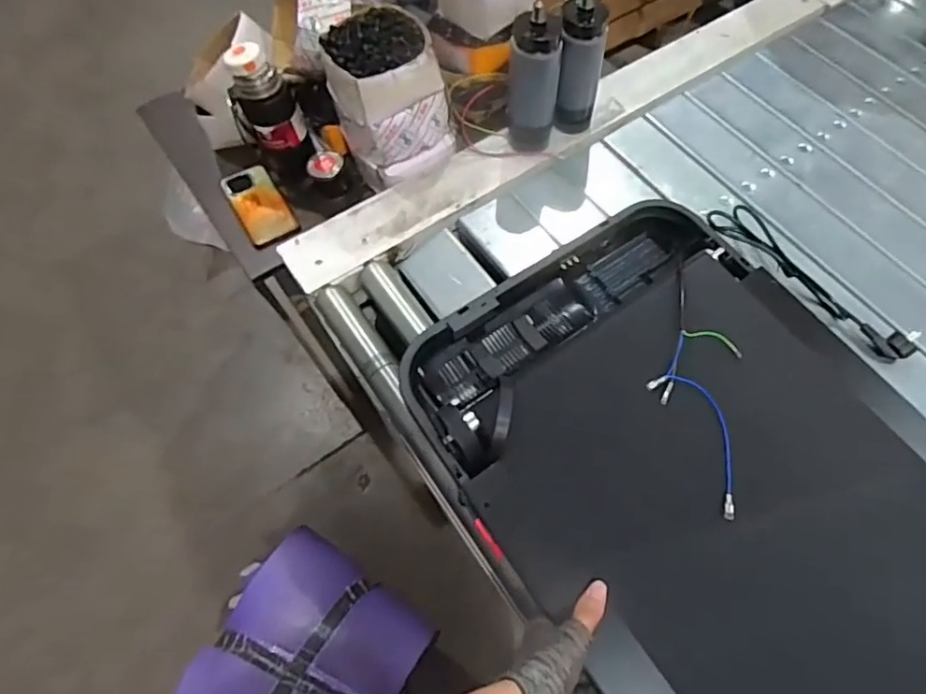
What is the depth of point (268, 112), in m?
0.860
